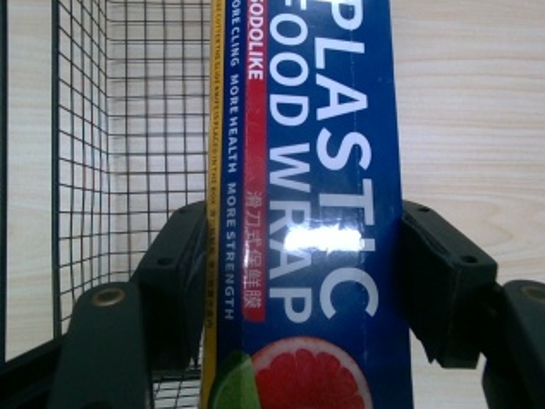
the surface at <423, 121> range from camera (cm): 27.0
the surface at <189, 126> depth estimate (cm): 25.3
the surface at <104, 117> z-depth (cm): 24.8
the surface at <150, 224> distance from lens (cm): 24.9
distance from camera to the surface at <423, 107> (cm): 27.0
